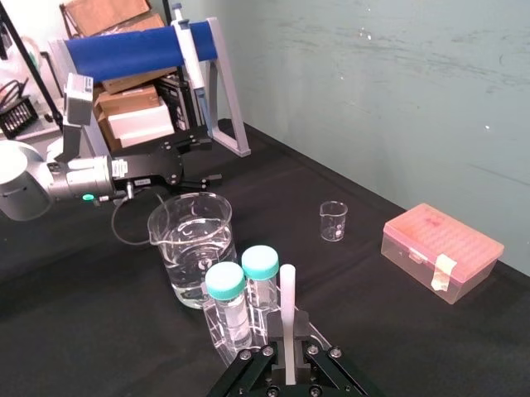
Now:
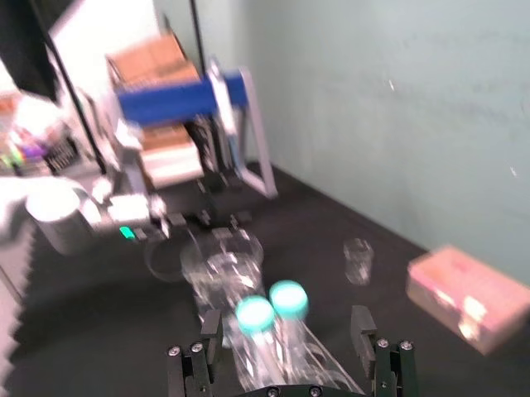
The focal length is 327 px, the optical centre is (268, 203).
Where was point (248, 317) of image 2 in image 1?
[216, 280]
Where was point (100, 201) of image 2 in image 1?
[52, 162]
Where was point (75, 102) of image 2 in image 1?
[25, 55]
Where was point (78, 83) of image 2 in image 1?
[25, 33]
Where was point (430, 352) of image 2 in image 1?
[400, 306]
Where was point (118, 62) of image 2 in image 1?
[73, 9]
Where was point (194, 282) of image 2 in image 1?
[161, 246]
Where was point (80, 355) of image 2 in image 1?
[46, 324]
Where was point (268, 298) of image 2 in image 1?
[239, 260]
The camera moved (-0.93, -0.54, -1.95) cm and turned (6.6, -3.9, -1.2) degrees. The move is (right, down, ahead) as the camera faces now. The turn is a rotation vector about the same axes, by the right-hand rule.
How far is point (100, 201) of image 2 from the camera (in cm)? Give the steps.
Same point in image 1: (52, 162)
Lens distortion: small
Without the rotation = (52, 162) rotated by (-6.6, 3.9, 1.2) degrees = (85, 197)
Shift in x = 85 − 100 = -15 px
Pixels from centre = 85 − 268 = -183 px
Depth = (focal length × move right − pixels from centre × move ahead) ÷ shift = (327 × (-0.93) − (-183) × (-1.95)) ÷ (-15) = (-304.11 − 356.85) ÷ (-15) = -660.96 ÷ (-15) = 44.1 cm
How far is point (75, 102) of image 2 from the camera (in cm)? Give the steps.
Same point in image 1: (25, 55)
Lens distortion: small
Without the rotation = (25, 55) rotated by (-6.6, 3.9, 1.2) degrees = (70, 99)
Shift in x = 70 − 75 = -5 px, too small to triangulate
Depth ≈ 111.8 cm
